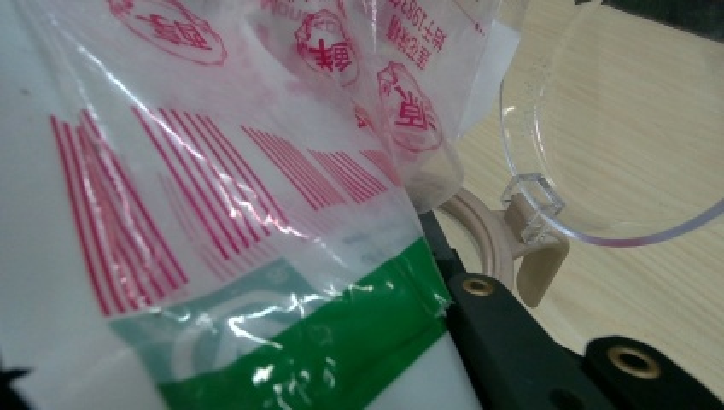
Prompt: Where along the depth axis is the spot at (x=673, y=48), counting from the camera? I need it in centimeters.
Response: Roughly 36.3 cm from the viewpoint.

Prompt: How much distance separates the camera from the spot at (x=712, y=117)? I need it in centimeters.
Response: The camera is 29.5 cm from the spot at (x=712, y=117).

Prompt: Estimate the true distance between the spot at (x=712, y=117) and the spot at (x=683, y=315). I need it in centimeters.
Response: About 19.5 cm.

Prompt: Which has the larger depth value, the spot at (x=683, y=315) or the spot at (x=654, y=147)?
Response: Probably the spot at (x=654, y=147).

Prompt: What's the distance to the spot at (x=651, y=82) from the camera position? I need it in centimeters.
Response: Its depth is about 33.0 cm.

